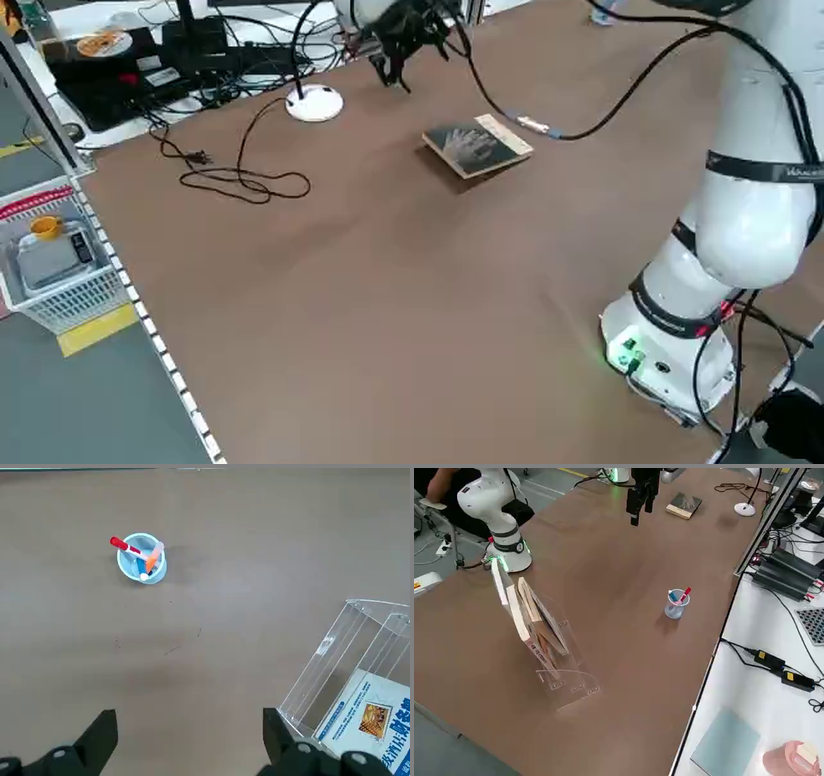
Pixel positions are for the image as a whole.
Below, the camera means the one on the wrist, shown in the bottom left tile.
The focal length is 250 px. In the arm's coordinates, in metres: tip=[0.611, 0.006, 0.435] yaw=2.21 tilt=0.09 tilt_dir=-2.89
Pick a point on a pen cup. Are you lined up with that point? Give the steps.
Pen cup: pixel (141, 557)
Where the gripper would land: (196, 640)
Gap right in the image: about -0.107 m
Gap up in the image: about 0.175 m
Image right, in the arm's axes = (cos(yaw), sin(yaw)) = (cos(2.21), sin(2.21)) = (-0.597, 0.803)
Image up, in the arm's axes = (-sin(yaw), cos(yaw)) = (-0.803, -0.597)
Move = gap right * image right + gap up * image up = -0.107 * (-0.597, 0.803) + 0.175 * (-0.803, -0.597) = (-0.077, -0.190) m
Goal = tip + move = (0.611, 0.006) + (-0.077, -0.190) = (0.534, -0.184) m
Distance to move = sqrt((-0.077)^2 + (-0.190)^2) = 0.205 m
Lined up (within 0.02 m)? 0.205 >= 0.02, so no
